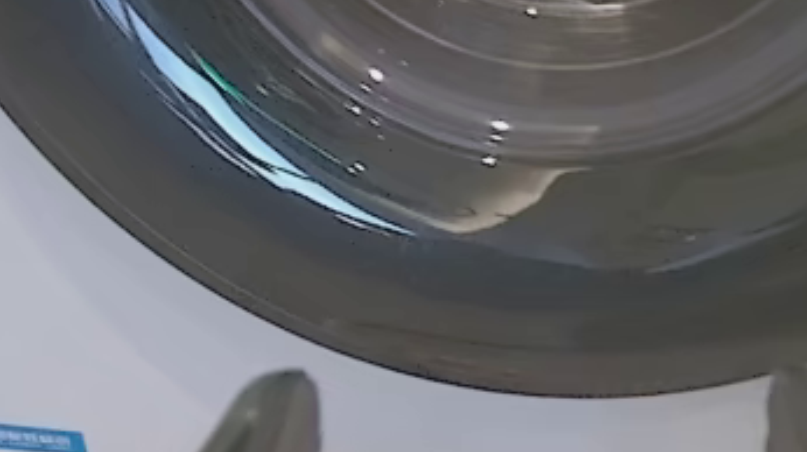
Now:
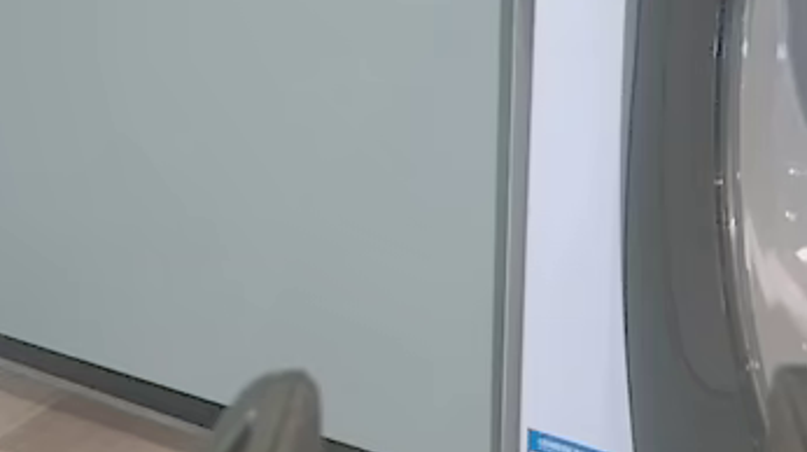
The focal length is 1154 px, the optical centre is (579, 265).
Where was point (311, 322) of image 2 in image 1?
out of view
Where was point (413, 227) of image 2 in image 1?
out of view
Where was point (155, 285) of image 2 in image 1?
out of view
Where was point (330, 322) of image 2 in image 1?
out of view
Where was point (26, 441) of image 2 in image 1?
out of view
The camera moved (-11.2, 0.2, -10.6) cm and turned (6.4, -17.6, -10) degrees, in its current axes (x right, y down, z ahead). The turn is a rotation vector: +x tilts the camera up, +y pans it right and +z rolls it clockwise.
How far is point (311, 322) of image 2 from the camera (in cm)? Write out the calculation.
In image 1: out of view, so can't triangulate
Depth by eye ≈ 81.2 cm
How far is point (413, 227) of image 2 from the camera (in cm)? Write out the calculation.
In image 1: out of view, so can't triangulate
Depth by eye ≈ 73.6 cm
